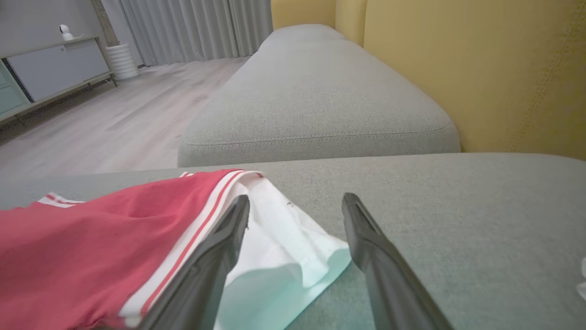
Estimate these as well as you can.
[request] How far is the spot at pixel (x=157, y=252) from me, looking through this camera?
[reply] 140 mm
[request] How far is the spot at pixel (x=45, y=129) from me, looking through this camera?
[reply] 1596 mm
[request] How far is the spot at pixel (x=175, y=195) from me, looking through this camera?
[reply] 189 mm
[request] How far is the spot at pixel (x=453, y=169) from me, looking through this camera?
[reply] 240 mm
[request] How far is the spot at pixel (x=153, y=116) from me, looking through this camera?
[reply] 1553 mm
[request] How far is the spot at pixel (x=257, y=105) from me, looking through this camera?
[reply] 492 mm
